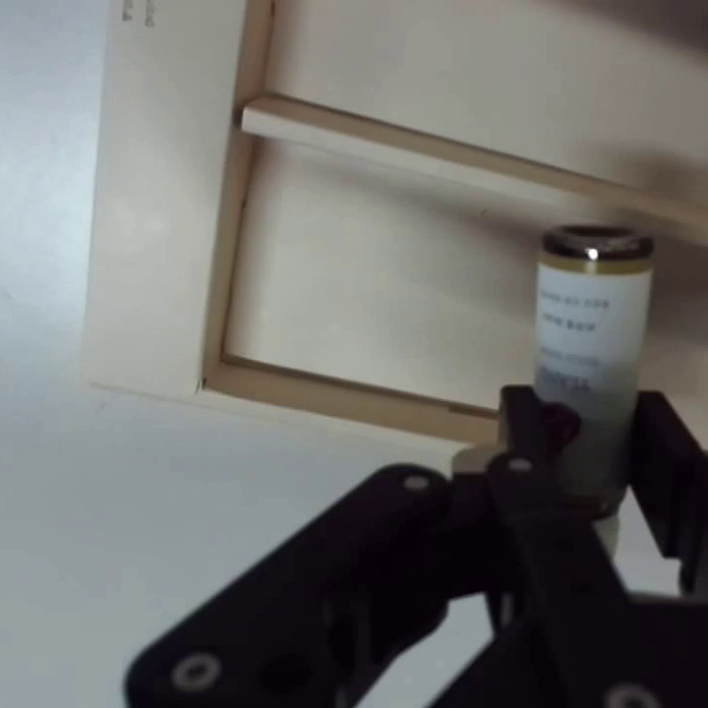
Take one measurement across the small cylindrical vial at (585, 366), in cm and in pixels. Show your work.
Real size ≈ 2.3 cm
Opposite edges: (536, 362), (640, 372)
Apparent size = √((640 - 536)² + (372 - 362)²) = 104 px
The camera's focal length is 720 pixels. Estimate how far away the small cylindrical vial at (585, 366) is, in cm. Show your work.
Depth = focal length · real size / apparent size = 720 · 2.3 / 104 = 15.9 cm
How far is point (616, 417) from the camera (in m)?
0.159
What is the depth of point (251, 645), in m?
0.085
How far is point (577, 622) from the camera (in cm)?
8.2
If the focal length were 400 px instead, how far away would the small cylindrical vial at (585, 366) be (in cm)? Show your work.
Depth = focal length · real size / apparent size = 400 · 2.3 / 104 = 8.8 cm
